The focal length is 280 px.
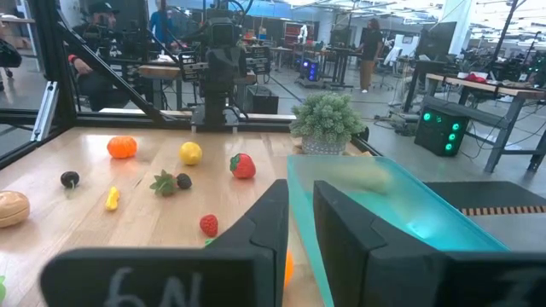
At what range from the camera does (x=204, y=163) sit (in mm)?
554

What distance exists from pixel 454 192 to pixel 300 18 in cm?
367.0

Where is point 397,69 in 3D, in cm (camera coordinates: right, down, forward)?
(220.6, -145.3, 482.7)

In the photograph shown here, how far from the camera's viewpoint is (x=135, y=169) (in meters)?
0.505

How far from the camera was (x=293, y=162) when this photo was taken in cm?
44.4

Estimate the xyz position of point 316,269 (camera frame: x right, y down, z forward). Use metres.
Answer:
(0.051, 0.134, 0.313)

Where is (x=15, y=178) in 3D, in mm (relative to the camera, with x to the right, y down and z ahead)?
(-412, 43, 439)

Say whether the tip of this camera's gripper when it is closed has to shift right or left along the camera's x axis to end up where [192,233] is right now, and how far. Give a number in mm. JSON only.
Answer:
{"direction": "left", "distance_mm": 115}

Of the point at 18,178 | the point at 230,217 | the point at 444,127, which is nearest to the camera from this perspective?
the point at 230,217

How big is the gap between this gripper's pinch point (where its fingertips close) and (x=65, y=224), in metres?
0.374

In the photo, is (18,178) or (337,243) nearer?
(337,243)

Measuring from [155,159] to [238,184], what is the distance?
18.9 cm

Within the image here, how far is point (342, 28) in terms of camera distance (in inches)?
186.82

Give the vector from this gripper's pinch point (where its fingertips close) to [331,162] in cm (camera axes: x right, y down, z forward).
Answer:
(8.9, -0.1, 35.9)

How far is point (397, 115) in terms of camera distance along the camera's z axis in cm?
441.8

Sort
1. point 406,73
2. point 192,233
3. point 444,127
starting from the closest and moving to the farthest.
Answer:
point 192,233 < point 444,127 < point 406,73

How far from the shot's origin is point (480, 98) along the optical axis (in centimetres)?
354.4

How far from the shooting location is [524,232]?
79.83 inches

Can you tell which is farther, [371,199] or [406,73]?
[406,73]

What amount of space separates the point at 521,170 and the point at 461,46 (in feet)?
6.300

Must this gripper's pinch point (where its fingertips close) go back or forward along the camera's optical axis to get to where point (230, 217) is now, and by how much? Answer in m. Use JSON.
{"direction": "forward", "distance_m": 0.288}

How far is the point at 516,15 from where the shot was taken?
138.98 inches

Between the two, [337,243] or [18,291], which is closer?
[337,243]

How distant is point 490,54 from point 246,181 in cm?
433.9

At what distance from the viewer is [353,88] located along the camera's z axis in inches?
201.71

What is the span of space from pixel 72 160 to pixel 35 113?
0.915ft

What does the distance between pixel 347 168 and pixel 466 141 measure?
397.9 cm
